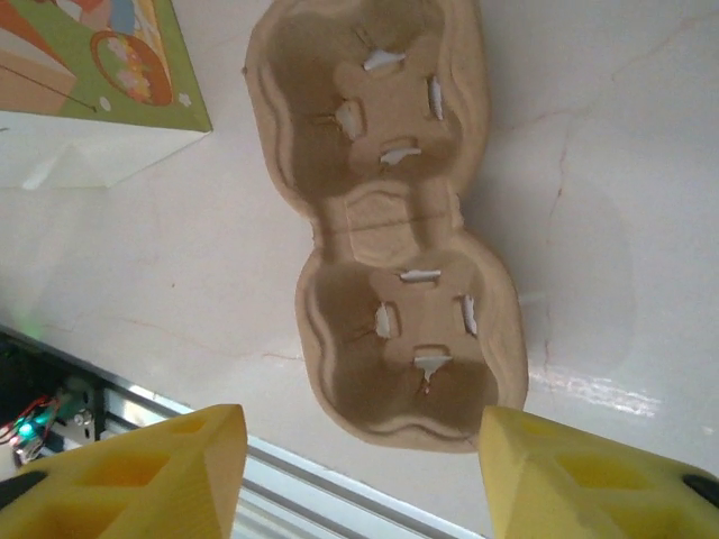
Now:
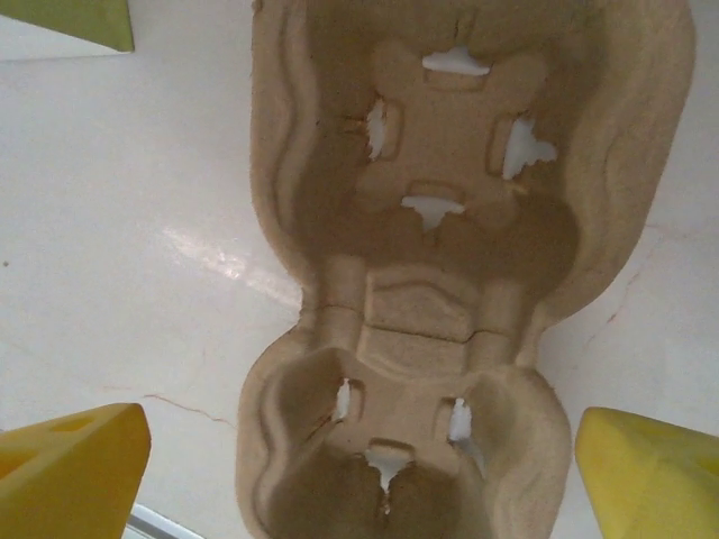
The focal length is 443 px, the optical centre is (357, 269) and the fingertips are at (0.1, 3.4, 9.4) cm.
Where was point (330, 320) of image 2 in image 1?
[338, 242]
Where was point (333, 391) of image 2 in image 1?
[370, 309]
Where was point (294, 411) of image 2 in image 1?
[333, 313]
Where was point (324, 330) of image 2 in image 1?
[336, 249]
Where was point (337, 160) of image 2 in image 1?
[319, 141]
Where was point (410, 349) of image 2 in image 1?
[379, 238]
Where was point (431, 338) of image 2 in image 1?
[387, 225]
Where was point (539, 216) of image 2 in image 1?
[453, 130]
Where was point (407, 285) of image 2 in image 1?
[364, 196]
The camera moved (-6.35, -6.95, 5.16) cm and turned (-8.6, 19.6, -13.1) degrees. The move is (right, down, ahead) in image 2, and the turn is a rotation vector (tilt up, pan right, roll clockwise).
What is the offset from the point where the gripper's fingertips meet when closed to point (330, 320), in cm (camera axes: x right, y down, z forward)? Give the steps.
Match in image 1: (338, 242)
Lens distortion: small
With the camera's turn undone = (338, 242) rotated by (8.6, -19.6, 13.1) degrees = (192, 147)
Parallax in y = 147 - 320 = -173 px
Pixels from centre = 147 - 269 = -122 px
Depth = (focal length * move down - pixels from centre * move ahead) / parallax = (443 * (-6.95) - (-122) * 5.16) / (-173) = (-3078.85 - (-629.52)) / (-173) = -2449.33 / (-173) = 14.2 cm
Right of the camera = (x - centre x) * depth / focal length = (330 - 357) * 14.2 / 443 = -0.9 cm
Down from the camera = (y - centre y) * depth / focal length = (320 - 269) * 14.2 / 443 = 1.6 cm
Offset = (right, down, depth) - fingertips = (-0.9, 1.6, 14.2) - (0.1, 3.4, 9.4) = (-1.0, -1.8, 4.8) cm
Between the fingers? no
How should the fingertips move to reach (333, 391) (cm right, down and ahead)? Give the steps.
Match in image 1: (370, 309)
Lens distortion: small
With the camera's turn undone = (370, 309) rotated by (8.6, -19.6, 13.1) degrees = (213, 227)
Parallax in y = 227 - 391 = -164 px
Pixels from centre = 227 - 269 = -42 px
Depth = (focal length * move down - pixels from centre * move ahead) / parallax = (443 * (-6.95) - (-42) * 5.16) / (-164) = (-3078.85 - (-216.72)) / (-164) = -2862.13 / (-164) = 17.5 cm
Right of the camera = (x - centre x) * depth / focal length = (333 - 357) * 17.5 / 443 = -0.9 cm
Down from the camera = (y - centre y) * depth / focal length = (391 - 269) * 17.5 / 443 = 4.8 cm
Offset = (right, down, depth) - fingertips = (-0.9, 4.8, 17.5) - (0.1, 3.4, 9.4) = (-1.0, 1.4, 8.1) cm
Between the fingers? no
